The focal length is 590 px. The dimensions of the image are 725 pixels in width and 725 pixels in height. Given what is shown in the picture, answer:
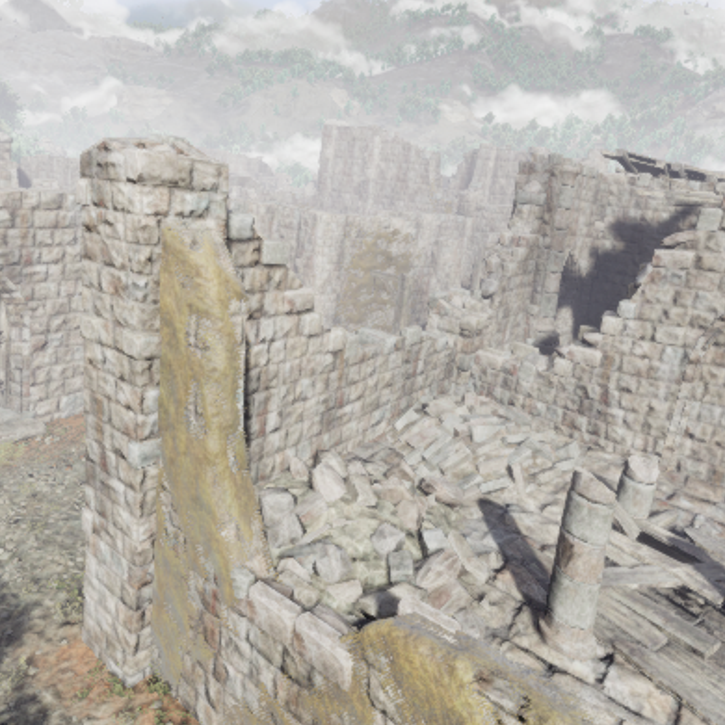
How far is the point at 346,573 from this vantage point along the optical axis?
8485 millimetres

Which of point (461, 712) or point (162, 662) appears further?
point (162, 662)

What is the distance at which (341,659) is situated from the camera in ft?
21.0

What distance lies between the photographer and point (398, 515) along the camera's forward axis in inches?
377

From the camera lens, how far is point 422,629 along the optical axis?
605cm

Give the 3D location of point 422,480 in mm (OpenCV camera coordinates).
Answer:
(1081, 2062, 11161)

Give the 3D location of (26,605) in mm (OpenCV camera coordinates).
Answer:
(-5448, 3853, 10048)

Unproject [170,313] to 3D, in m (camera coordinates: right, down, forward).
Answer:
(-2.41, -0.65, 7.36)

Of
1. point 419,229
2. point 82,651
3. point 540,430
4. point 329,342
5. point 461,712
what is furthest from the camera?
point 419,229

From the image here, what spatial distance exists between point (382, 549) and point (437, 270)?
24.8 meters

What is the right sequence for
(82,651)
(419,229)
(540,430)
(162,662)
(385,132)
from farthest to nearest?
(385,132) → (419,229) → (540,430) → (82,651) → (162,662)

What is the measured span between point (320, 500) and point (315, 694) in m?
2.85

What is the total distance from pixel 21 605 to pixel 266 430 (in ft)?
15.7

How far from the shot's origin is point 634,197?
71.5 ft

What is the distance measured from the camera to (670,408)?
1321 cm

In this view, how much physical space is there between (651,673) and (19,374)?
603 inches

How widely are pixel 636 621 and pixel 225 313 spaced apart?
22.4 feet

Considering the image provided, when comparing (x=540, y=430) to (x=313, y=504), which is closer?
(x=313, y=504)

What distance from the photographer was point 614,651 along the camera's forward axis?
8.15 metres

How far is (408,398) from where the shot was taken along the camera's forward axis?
46.6 ft

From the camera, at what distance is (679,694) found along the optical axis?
295 inches

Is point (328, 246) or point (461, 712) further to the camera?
point (328, 246)

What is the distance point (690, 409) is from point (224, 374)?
34.8 ft
